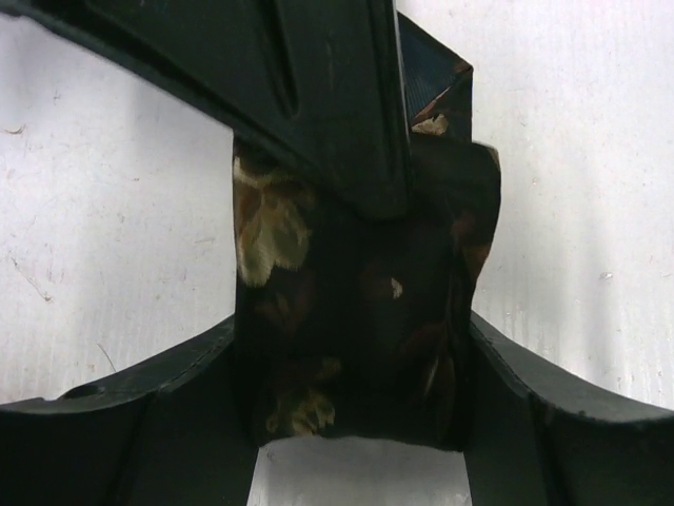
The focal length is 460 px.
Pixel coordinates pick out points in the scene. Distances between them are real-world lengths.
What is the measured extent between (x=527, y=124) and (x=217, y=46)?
13.0cm

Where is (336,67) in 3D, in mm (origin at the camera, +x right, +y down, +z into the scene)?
(0, -33, 81)

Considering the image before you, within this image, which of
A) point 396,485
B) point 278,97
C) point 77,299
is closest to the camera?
point 278,97

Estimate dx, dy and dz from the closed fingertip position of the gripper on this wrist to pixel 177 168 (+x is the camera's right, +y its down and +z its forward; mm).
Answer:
(-66, -50, 23)

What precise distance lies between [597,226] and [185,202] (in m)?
0.149

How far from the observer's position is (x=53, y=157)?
0.177 metres

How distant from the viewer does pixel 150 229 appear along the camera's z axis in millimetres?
169

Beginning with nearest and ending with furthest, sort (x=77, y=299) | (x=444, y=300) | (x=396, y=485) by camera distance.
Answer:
(x=444, y=300)
(x=396, y=485)
(x=77, y=299)

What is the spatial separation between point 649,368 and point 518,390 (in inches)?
4.19

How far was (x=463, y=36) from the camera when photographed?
174 mm

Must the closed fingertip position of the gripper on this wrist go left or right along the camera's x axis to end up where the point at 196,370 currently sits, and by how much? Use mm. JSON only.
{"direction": "left", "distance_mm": 35}

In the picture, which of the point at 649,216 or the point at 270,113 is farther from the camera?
the point at 649,216

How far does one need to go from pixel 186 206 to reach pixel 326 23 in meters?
0.108

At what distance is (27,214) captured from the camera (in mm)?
173

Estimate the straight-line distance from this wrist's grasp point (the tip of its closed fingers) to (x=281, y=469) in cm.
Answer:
5.8

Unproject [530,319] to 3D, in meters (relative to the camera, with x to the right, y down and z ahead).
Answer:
(0.067, 0.023, 0.153)

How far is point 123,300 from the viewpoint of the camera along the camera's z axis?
165 mm

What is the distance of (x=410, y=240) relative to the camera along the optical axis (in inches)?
4.03

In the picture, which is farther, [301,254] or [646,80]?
[646,80]

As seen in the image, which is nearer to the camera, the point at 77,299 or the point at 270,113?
the point at 270,113

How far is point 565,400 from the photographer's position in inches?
2.69

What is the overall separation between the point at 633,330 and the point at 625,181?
0.054 m

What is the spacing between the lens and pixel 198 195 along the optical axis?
0.170 meters

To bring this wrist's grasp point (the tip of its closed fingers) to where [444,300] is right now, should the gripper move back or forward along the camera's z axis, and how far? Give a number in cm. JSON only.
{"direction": "back", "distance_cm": 4.4}

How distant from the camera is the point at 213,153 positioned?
172 mm

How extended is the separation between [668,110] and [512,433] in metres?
0.157

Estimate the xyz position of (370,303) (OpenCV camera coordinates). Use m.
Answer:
(0.008, 0.011, 0.103)
